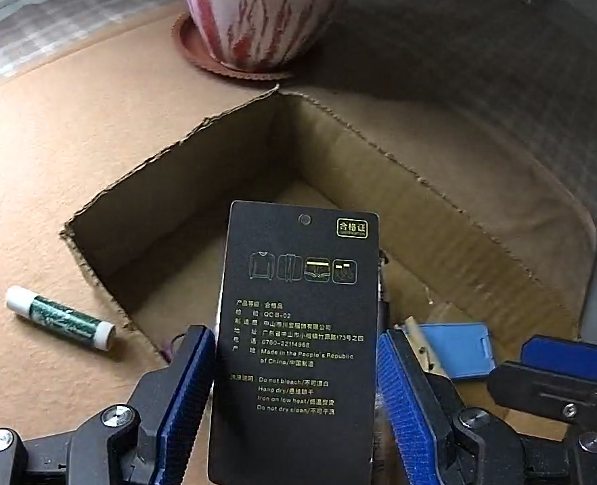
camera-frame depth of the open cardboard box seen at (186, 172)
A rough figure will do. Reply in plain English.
I'd estimate 233mm.
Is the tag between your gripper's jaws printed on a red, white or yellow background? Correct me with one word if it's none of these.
Black
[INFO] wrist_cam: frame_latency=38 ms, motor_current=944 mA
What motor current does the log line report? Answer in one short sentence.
The motor current is 944 mA.
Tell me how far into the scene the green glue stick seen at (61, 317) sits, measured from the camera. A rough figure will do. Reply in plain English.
201mm.
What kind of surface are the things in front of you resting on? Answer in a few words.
A light brown, cloth-like surface
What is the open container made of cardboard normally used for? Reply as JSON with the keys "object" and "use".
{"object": "cardboard box", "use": "storing or carrying things"}
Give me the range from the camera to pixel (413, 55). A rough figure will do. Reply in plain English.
452mm, roughly.
